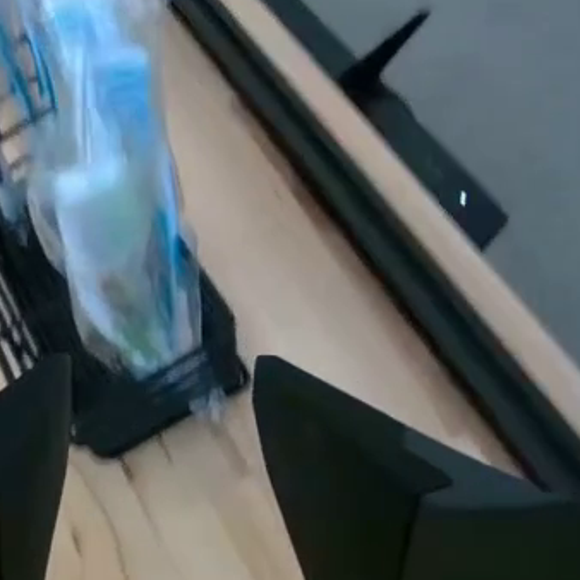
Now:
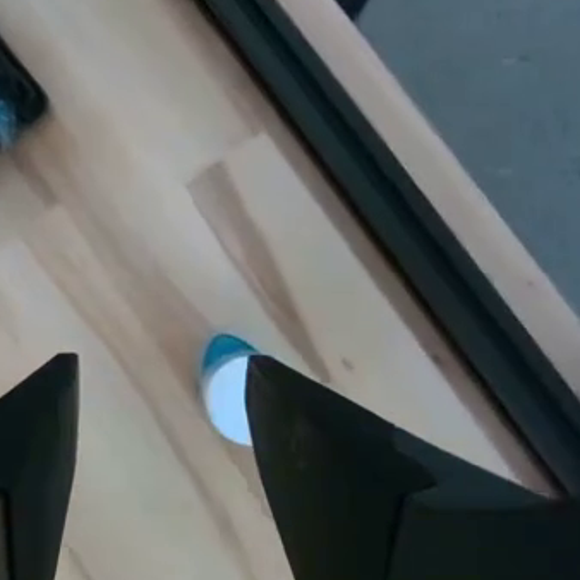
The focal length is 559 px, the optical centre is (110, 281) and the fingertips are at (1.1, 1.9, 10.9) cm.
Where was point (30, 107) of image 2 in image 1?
[234, 384]
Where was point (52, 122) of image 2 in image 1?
[247, 393]
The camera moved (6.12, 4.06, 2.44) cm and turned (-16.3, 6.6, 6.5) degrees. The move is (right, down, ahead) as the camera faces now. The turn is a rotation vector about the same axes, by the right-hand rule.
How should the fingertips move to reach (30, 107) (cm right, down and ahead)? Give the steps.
Match in image 1: (234, 384)
Lens distortion: small
Without the rotation = (234, 384) rotated by (16.3, -6.6, -6.5) degrees = (168, 213)
Disparity in x = 168 - 30 = 138 px
Pixels from centre = 168 - 110 = 58 px
Depth = (focal length * move right - pixels from centre * move ahead) / disparity = (559 * 6.12 - 58 * 2.44) / 138 = (3421.08 - 141.52) / 138 = 3279.56 / 138 = 23.8 cm
Right of the camera = (x - centre x) * depth / focal length = (30 - 110) * 23.8 / 559 = -3.4 cm
Down from the camera = (y - centre y) * depth / focal length = (107 - 281) * 23.8 / 559 = -7.4 cm
Offset = (right, down, depth) - fingertips = (-3.4, -7.4, 23.8) - (1.1, 1.9, 10.9) = (-4.5, -9.3, 12.9) cm
Would the fingertips close on that exact spot? no
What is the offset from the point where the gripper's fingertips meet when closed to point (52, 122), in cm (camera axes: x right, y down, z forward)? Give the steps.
Match in image 1: (247, 393)
Lens distortion: small
Without the rotation = (247, 393) rotated by (16.3, -6.6, -6.5) degrees = (181, 220)
Disparity in x = 181 - 52 = 129 px
Pixels from centre = 181 - 110 = 71 px
Depth = (focal length * move right - pixels from centre * move ahead) / disparity = (559 * 6.12 - 71 * 2.44) / 129 = (3421.08 - 173.24) / 129 = 3247.84 / 129 = 25.2 cm
Right of the camera = (x - centre x) * depth / focal length = (52 - 110) * 25.2 / 559 = -2.6 cm
Down from the camera = (y - centre y) * depth / focal length = (122 - 281) * 25.2 / 559 = -7.2 cm
Offset = (right, down, depth) - fingertips = (-2.6, -7.2, 25.2) - (1.1, 1.9, 10.9) = (-3.7, -9.1, 14.3) cm
Would the fingertips close on that exact spot? no
